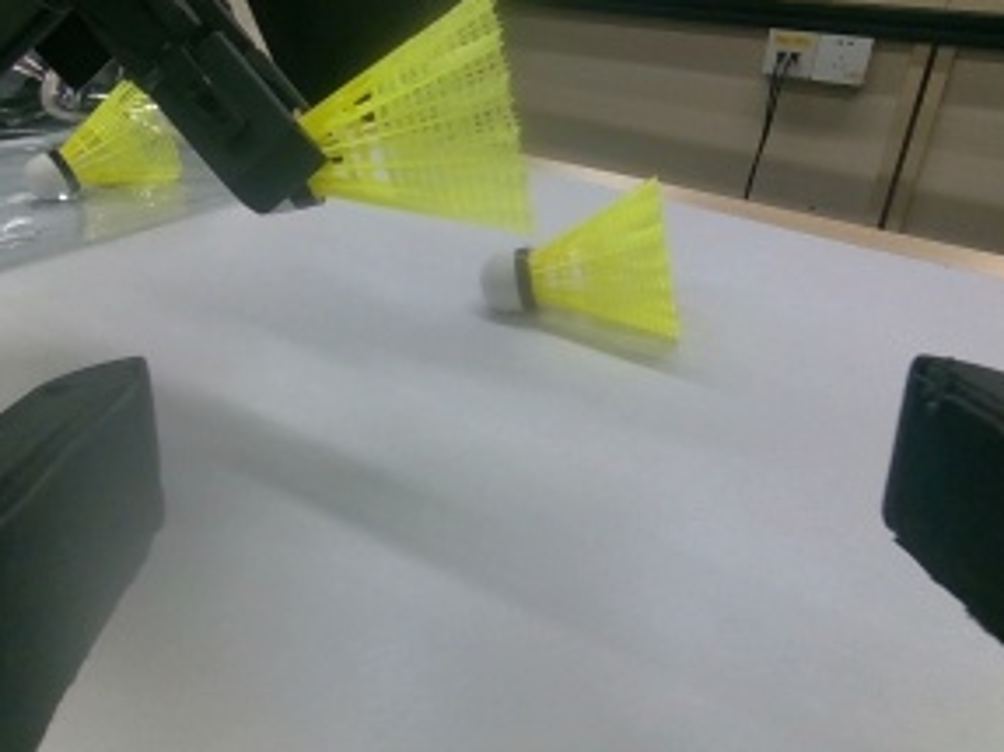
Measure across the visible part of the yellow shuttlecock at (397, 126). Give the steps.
Real size ~ 5.1 cm
Opposite edges: (315, 140), (512, 107)
Apparent size = sqrt((512 - 315)**2 + (140 - 107)**2) = 200 px
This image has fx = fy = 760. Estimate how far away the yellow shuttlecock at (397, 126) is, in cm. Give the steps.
Depth = focal length * real size / apparent size = 760 * 5.1 / 200 = 19.4 cm
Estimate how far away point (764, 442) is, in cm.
24.9
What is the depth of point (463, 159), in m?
0.186
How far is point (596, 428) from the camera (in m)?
0.254
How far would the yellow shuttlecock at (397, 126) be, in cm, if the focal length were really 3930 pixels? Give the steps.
Depth = focal length * real size / apparent size = 3930 * 5.1 / 200 = 100.2 cm
